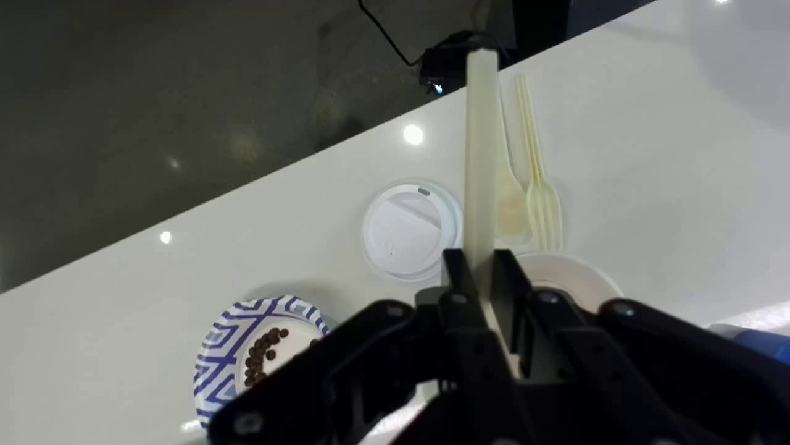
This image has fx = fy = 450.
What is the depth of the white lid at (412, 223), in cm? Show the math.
True span ~ 8.4 cm
Edge pixels: (412, 180), (412, 282)
Span in the image = 282 - 180 = 102 px
Depth = focal length * true span / span in the image = 450 * 8.4 / 102 = 37.1 cm
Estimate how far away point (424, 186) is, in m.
0.38
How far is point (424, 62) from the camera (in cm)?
125.3
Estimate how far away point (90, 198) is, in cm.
165.1
